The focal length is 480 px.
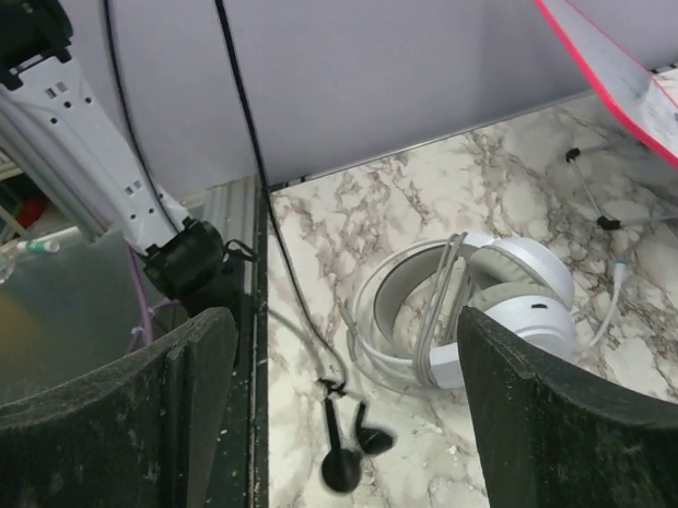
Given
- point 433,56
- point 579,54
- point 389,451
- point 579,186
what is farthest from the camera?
point 433,56

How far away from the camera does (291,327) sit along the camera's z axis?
579mm

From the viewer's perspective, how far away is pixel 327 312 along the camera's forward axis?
0.577 metres

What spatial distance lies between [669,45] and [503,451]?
3.009 feet

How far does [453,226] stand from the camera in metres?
0.614

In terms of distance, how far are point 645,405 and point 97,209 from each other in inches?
35.76

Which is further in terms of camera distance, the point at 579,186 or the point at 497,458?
the point at 579,186

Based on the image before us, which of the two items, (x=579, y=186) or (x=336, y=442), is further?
(x=579, y=186)

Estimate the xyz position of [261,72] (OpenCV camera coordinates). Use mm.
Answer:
(-115, -272, 716)

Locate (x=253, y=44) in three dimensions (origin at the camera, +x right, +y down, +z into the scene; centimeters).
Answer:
(-12.3, -30.2, 68.8)

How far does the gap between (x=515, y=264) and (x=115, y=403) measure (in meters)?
0.393

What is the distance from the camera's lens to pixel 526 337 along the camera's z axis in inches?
14.86

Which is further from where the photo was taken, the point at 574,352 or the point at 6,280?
the point at 6,280

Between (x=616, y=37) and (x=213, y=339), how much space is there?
0.858 metres

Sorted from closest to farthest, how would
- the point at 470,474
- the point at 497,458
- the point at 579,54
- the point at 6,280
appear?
the point at 497,458
the point at 579,54
the point at 470,474
the point at 6,280

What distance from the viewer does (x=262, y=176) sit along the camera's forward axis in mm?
816

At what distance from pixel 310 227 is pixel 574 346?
0.392 meters

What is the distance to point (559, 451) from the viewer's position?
0.229ft

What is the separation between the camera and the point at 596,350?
0.443 m

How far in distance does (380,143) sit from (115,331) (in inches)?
19.86

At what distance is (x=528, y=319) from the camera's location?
37.9 centimetres

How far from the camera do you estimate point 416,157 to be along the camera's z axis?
74.4 cm

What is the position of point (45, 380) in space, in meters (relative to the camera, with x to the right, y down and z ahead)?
(-0.386, 0.167, 0.637)
